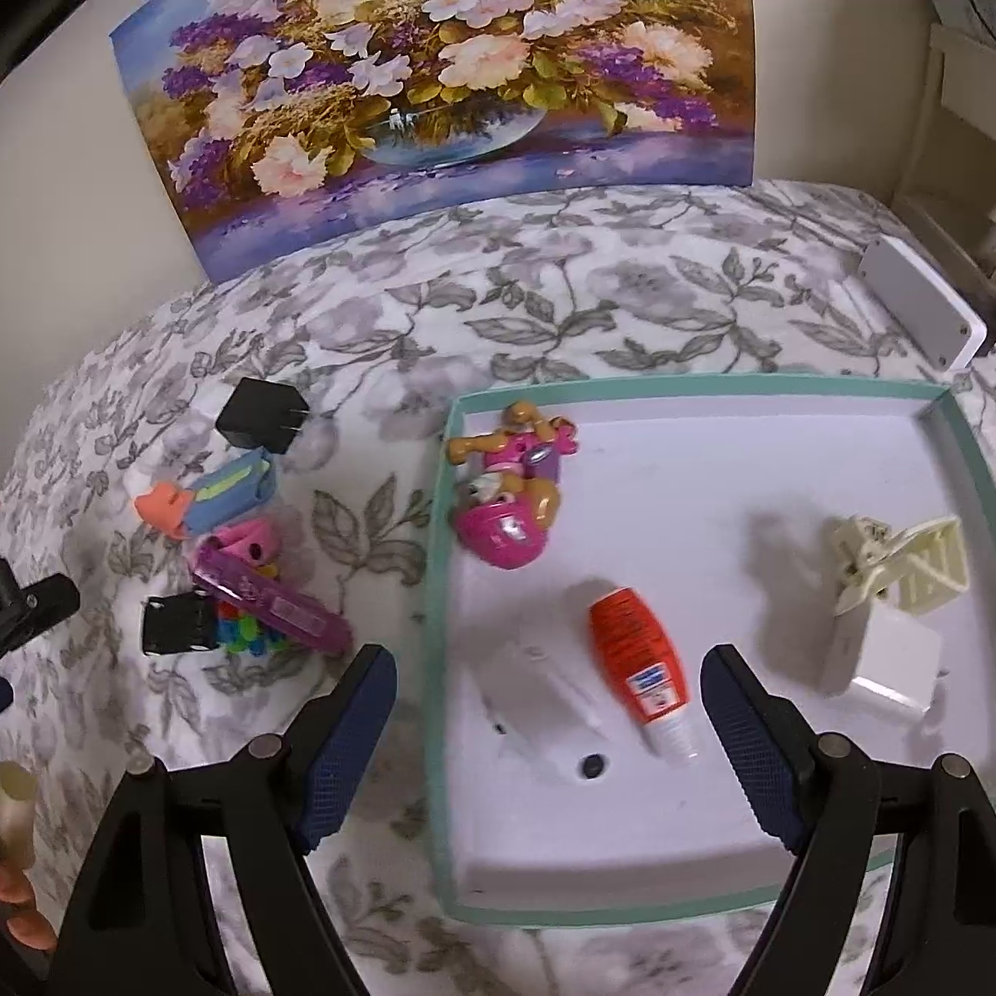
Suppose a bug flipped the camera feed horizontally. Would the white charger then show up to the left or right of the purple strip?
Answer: left
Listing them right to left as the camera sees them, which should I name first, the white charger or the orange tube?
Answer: the white charger
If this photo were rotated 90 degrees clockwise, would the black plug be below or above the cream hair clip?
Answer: above
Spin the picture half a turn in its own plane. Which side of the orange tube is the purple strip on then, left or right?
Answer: right
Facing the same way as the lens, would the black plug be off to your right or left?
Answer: left
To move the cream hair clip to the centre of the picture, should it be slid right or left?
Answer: left
